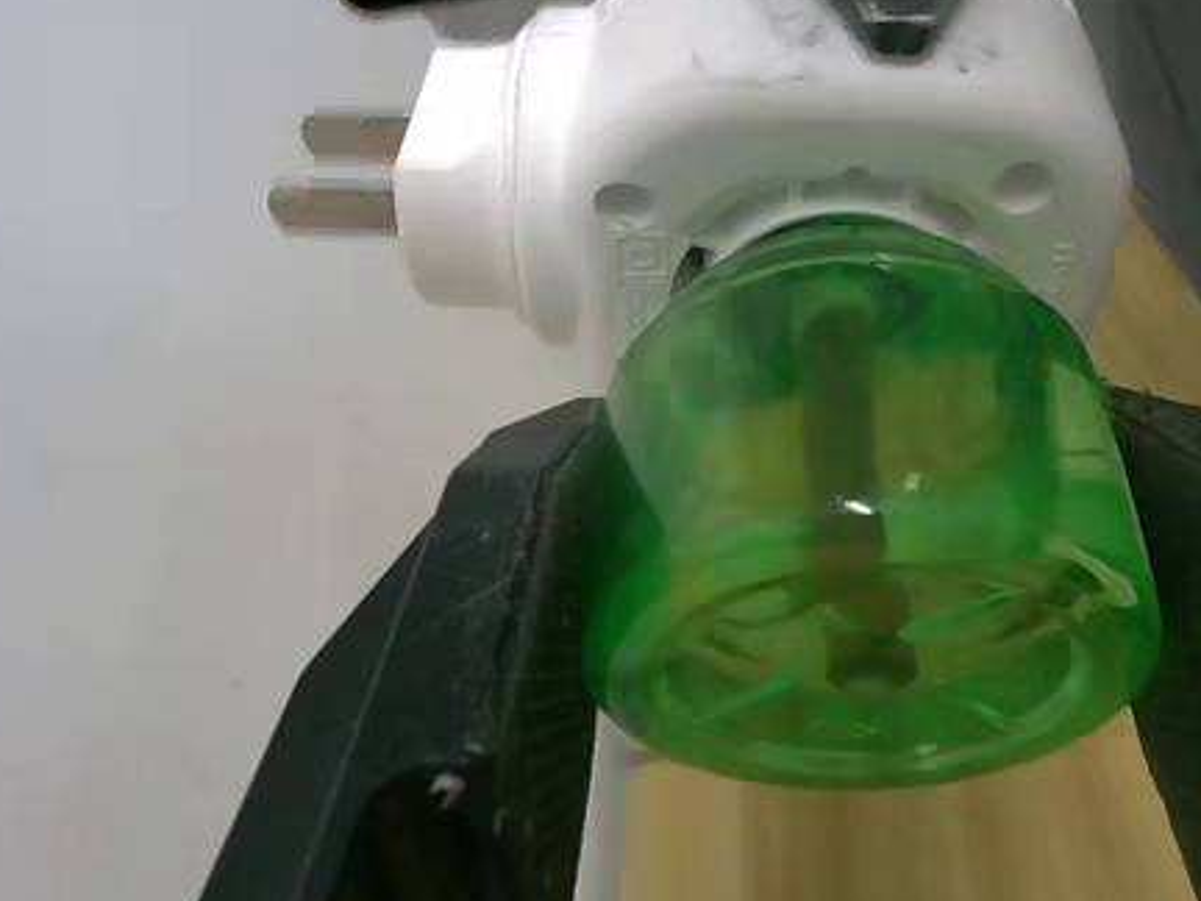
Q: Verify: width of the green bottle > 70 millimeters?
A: no
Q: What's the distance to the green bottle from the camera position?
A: 69 millimeters
